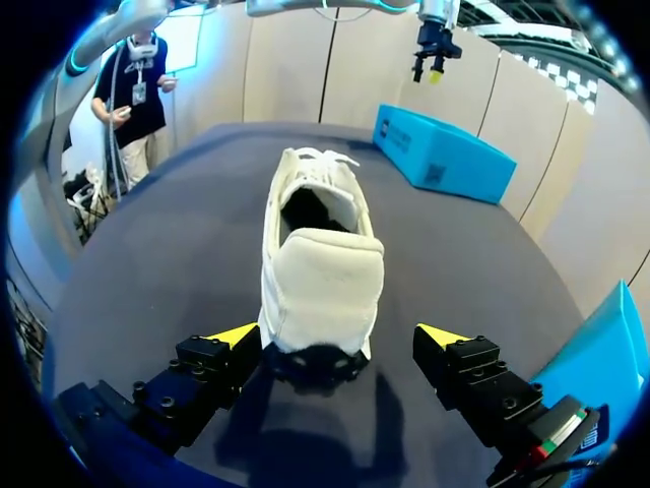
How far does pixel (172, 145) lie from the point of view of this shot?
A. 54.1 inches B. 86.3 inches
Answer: A
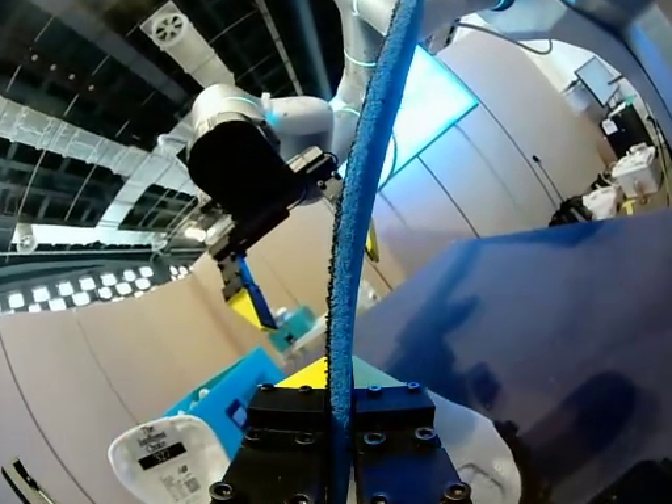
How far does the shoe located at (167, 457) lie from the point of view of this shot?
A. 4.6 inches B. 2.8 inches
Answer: A
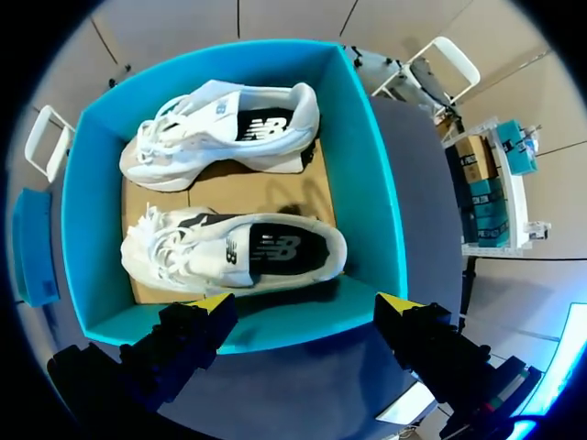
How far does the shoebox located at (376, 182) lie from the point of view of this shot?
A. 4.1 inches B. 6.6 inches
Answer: B
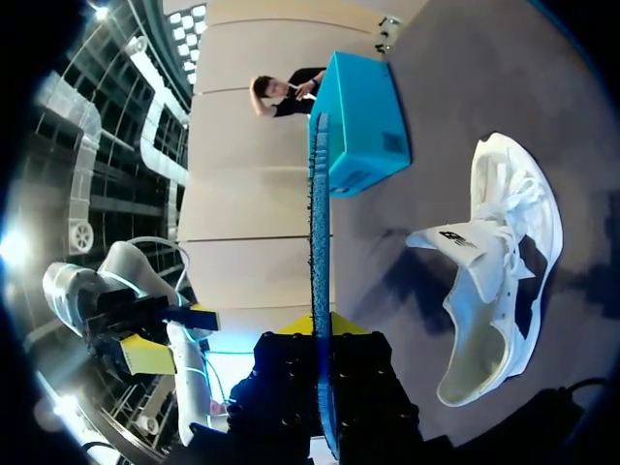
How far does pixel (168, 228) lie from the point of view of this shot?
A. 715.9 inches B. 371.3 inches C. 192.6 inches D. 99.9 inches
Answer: C
